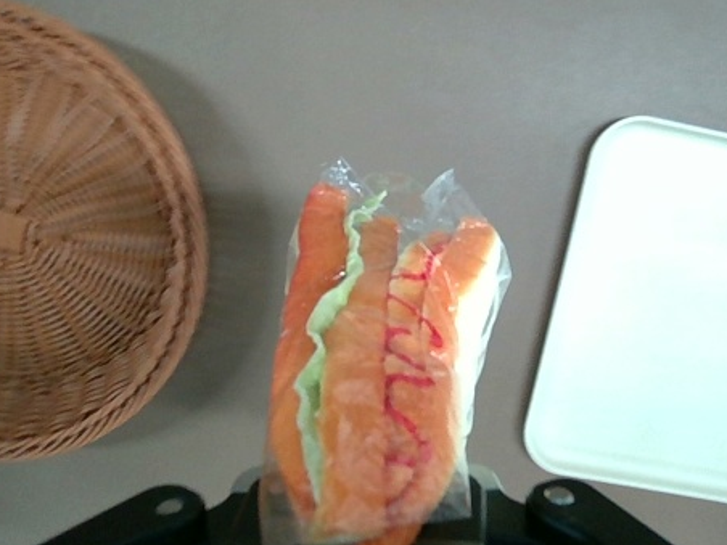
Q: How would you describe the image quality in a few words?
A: Slightly soft and grainy, but legible.
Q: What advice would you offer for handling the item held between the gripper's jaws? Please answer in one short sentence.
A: Grip it gently so that the soft bread is not crushed.
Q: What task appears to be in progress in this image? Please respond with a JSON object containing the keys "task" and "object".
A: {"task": "holding an item with the gripper, possibly to move it", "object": "sandwich in clear plastic packaging"}
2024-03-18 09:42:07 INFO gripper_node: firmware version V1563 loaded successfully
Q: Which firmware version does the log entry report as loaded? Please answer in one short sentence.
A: The log entry reports firmware version V1563.
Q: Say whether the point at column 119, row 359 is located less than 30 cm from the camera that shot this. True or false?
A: false
